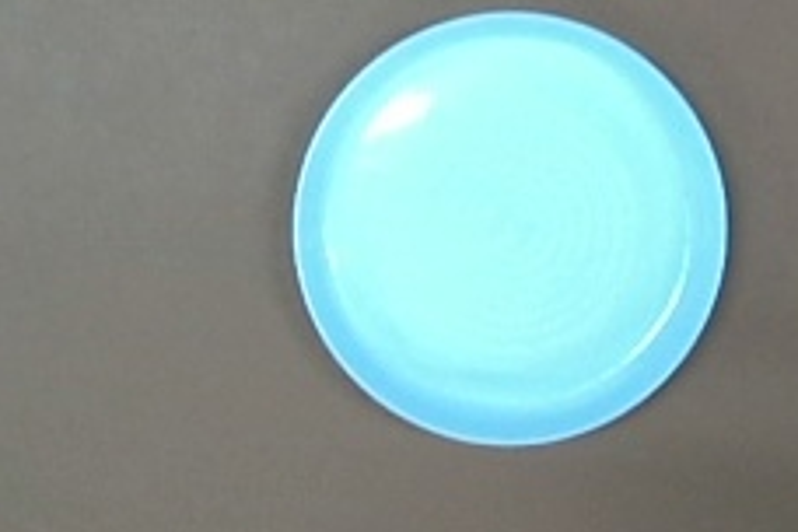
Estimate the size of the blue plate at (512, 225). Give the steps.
Actual size ≈ 18.8 cm
Opposite edges: (292, 229), (729, 229)
Size in the image = 729 - 292 = 437 px
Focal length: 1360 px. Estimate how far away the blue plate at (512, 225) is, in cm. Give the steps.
Distance from the camera = focal length · actual size / size in the image = 1360 · 18.8 / 437 = 58.5 cm
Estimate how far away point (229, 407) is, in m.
0.598
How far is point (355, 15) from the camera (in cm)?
59.8
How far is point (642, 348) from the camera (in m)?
0.593
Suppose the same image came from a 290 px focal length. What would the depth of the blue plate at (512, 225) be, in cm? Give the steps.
Distance from the camera = focal length · actual size / size in the image = 290 · 18.8 / 437 = 12.5 cm
